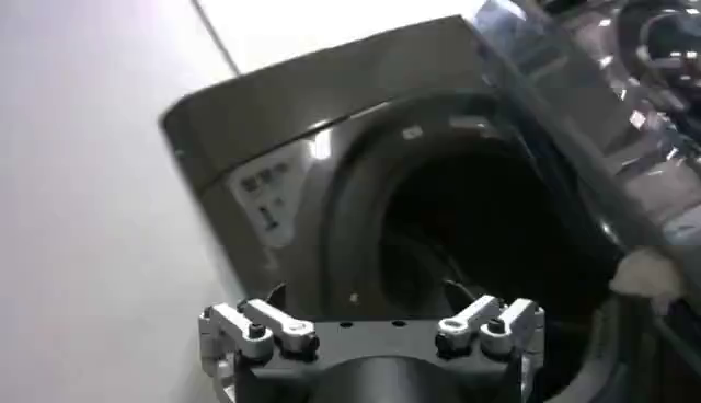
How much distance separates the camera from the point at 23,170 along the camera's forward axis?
3.659 ft

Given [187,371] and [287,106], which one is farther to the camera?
[187,371]

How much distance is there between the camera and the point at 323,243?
452 mm

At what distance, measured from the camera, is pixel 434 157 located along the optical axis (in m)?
0.599

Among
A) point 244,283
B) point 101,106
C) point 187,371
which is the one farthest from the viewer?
point 101,106

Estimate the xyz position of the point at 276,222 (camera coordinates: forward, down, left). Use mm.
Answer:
(450, 21, 93)

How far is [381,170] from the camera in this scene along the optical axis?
1.766 ft

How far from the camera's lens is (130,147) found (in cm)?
122.0

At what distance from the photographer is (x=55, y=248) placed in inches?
40.82

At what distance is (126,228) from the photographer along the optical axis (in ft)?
3.615

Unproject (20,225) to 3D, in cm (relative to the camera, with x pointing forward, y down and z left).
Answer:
(104.5, 5.5, 96.4)

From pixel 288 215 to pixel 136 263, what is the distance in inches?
33.07

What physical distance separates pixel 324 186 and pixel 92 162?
1.067m

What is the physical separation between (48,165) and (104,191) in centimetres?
19.4

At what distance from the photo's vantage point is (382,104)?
56.0cm

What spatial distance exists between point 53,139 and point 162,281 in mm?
625

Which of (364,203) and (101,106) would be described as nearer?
(364,203)

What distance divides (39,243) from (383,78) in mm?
1099

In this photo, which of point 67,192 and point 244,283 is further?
point 67,192

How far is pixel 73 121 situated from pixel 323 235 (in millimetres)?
1233

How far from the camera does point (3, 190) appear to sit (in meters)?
1.078

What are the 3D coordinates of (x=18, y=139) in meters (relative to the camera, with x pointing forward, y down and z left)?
(1.155, -0.214, 1.072)

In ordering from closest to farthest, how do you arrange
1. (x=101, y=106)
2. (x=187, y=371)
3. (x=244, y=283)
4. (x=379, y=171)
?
(x=244, y=283) → (x=379, y=171) → (x=187, y=371) → (x=101, y=106)
